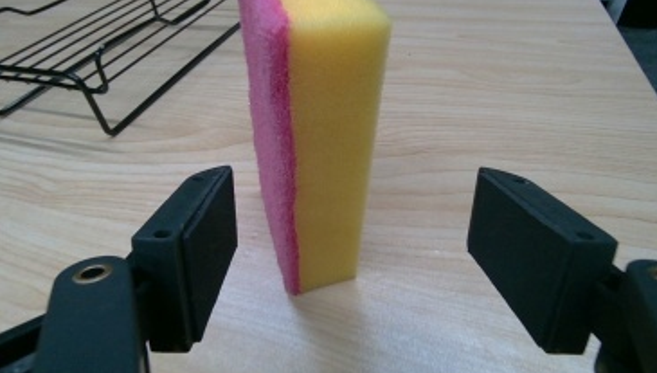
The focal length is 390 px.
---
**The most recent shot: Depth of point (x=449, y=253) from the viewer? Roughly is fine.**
17 cm

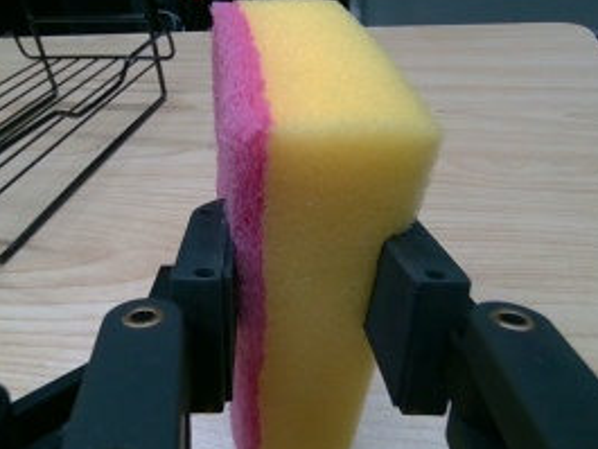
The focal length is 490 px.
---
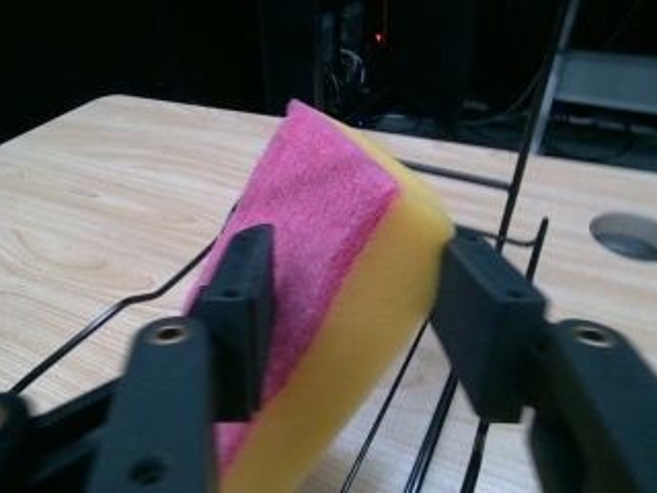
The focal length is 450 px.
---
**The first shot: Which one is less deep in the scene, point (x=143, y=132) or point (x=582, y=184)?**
point (x=582, y=184)

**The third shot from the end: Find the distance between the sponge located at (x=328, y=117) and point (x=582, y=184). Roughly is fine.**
16 cm

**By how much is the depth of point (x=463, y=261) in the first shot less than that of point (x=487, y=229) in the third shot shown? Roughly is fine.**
12 cm

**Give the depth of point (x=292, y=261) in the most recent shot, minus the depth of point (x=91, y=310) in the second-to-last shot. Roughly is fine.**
-10 cm

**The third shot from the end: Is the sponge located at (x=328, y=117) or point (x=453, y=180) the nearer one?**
the sponge located at (x=328, y=117)

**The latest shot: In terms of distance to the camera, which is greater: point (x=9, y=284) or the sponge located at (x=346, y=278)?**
point (x=9, y=284)

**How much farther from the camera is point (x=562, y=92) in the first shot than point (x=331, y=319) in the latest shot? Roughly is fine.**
17 cm

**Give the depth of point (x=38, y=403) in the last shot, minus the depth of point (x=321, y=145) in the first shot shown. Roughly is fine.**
9 cm

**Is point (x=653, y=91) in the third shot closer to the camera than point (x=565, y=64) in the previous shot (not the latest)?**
no

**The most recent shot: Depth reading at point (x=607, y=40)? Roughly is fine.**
142 cm

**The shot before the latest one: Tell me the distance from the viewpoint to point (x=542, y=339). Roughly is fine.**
7 cm

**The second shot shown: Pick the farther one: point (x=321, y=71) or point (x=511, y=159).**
point (x=511, y=159)

